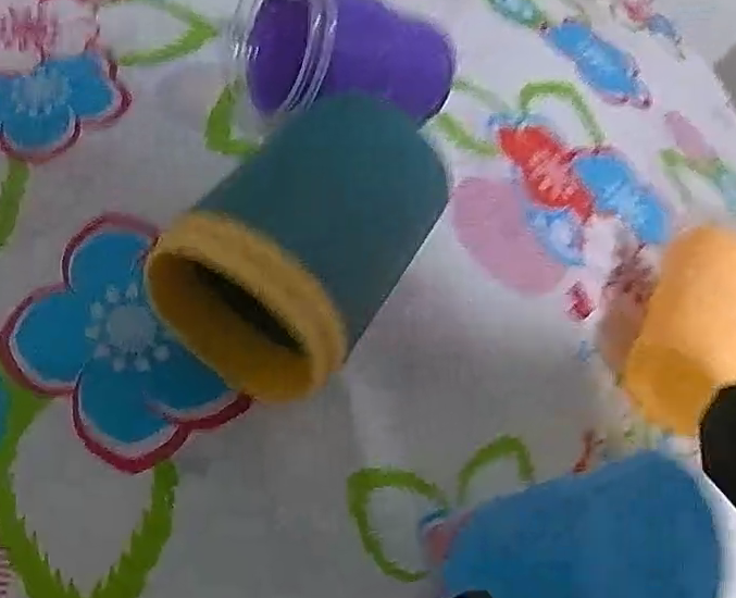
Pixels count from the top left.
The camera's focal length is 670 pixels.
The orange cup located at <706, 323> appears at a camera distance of 24.8 cm.
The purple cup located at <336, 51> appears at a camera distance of 24.1 cm.
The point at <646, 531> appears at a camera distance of 15.1 cm.
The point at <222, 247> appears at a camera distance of 17.8 cm.
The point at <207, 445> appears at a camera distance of 20.4 cm.
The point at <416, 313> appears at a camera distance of 25.9 cm.
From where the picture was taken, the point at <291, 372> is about 21.6 cm away.
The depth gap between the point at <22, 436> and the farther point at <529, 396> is 7.5 cm.
